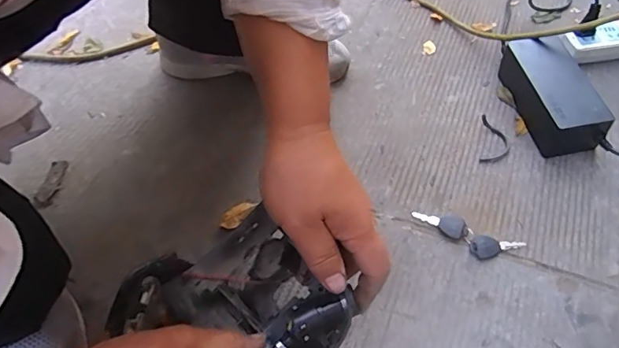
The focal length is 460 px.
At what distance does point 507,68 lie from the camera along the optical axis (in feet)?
1.914

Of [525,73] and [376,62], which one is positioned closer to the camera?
[525,73]

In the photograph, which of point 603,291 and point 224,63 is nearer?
point 603,291

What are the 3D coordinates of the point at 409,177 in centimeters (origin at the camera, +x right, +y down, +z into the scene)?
(11.7, 0.4, 53.2)

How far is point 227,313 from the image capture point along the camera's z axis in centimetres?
36.4

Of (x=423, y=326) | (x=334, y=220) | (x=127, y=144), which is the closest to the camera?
(x=334, y=220)

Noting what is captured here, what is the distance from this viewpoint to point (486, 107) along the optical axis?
0.582 m

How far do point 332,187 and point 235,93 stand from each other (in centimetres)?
37.1

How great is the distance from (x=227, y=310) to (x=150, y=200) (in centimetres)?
22.1

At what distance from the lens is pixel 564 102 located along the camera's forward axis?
511mm

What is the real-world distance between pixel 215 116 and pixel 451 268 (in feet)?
1.143

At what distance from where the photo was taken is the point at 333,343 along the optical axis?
0.335m

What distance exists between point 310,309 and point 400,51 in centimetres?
44.3

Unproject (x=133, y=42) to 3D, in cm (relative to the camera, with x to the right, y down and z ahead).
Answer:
(-24.5, -18.9, 70.4)

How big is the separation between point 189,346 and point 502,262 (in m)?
0.322

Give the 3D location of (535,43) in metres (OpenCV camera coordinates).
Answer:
(0.299, -0.173, 0.564)

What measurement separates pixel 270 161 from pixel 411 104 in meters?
0.341

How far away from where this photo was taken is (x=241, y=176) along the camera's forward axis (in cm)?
55.3

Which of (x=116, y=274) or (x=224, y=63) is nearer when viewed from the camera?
(x=116, y=274)

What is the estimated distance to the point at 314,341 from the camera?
0.327 m

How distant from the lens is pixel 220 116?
615mm

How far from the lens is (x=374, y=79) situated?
2.036 ft

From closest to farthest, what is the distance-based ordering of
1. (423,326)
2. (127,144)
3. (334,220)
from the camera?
(334,220) → (423,326) → (127,144)
